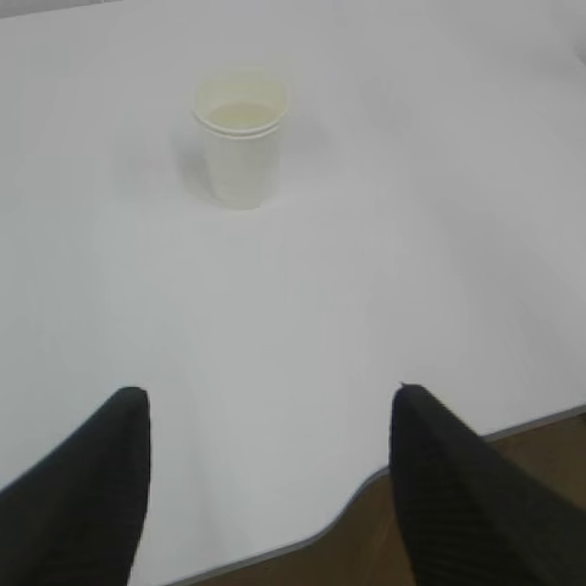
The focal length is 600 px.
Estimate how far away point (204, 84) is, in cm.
43.0
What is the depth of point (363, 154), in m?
0.505
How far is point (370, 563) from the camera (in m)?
0.954
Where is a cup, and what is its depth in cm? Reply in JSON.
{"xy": [239, 110], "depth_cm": 45.3}
